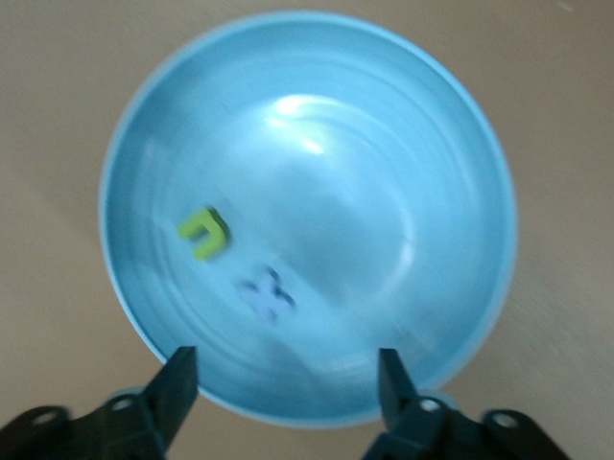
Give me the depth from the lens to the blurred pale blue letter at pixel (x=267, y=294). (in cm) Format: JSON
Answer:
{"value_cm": 20.4}
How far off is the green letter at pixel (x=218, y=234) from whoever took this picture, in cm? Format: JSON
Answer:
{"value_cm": 19.8}
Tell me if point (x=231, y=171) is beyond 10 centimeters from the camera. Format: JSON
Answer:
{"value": true}
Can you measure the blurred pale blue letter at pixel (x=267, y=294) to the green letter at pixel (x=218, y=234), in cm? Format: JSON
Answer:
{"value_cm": 4.2}
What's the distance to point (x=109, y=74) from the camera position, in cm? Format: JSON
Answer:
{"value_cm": 19.9}
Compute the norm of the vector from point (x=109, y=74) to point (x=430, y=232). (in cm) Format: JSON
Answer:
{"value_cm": 18.9}
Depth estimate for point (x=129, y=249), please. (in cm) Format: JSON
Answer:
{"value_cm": 19.8}
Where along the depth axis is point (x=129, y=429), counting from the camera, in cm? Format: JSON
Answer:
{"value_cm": 9.2}
